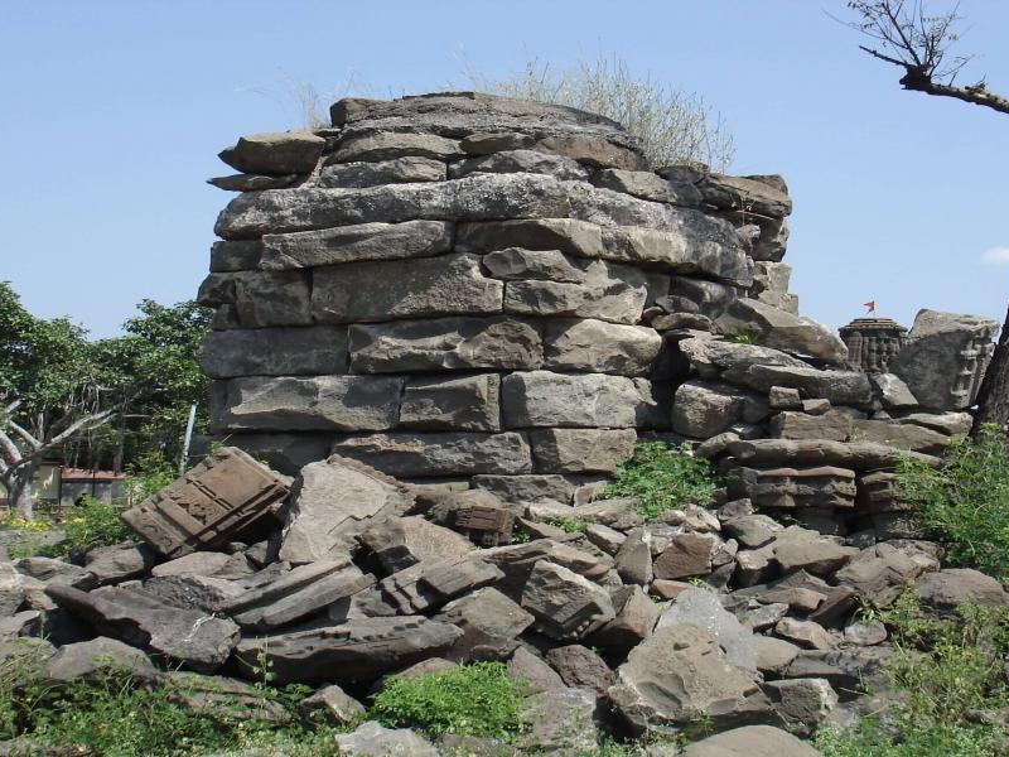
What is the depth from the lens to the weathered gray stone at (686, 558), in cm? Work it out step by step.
Opposite edges: (653, 563), (714, 563)
True span parallel to the image plane ≈ 32.1 cm
Span in pixels = 714 - 653 = 61 px
Focal length ≈ 1290 px
Distance = focal length · true span / span in pixels = 1290 · 32.1 / 61 = 678.8 cm
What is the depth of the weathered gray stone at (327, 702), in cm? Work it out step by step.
Opposite edges: (302, 699), (366, 716)
True span parallel to the image plane ≈ 26.8 cm
Span in pixels = √((366 - 302)² + (716 - 699)²) = 66 px
Distance = focal length · true span / span in pixels = 1290 · 26.8 / 66 = 523.8 cm
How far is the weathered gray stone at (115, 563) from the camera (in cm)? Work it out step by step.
Opposite edges: (85, 569), (153, 554)
True span parallel to the image plane ≈ 35.6 cm
Span in pixels = √((153 - 85)² + (569 - 554)²) = 70 px
Distance = focal length · true span / span in pixels = 1290 · 35.6 / 70 = 656.1 cm
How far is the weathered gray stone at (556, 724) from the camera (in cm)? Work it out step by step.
Opposite edges: (524, 720), (599, 720)
True span parallel to the image plane ≈ 30.1 cm
Span in pixels = 599 - 524 = 75 px
Distance = focal length · true span / span in pixels = 1290 · 30.1 / 75 = 517.7 cm
